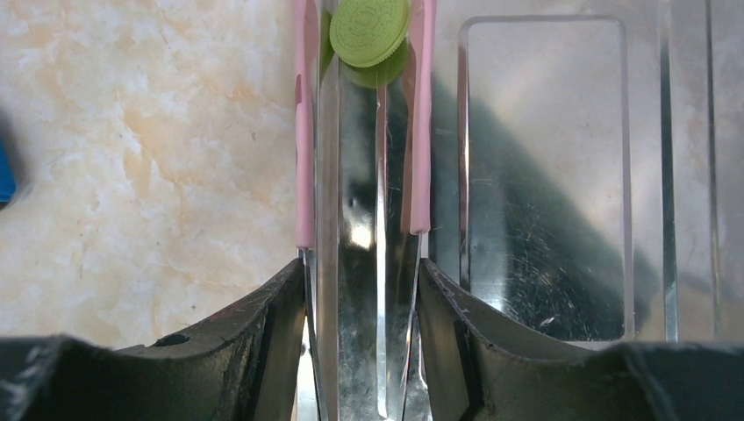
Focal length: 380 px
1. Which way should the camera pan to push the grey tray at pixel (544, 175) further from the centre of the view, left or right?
left
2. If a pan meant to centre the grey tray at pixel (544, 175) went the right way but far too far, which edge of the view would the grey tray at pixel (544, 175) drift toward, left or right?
left
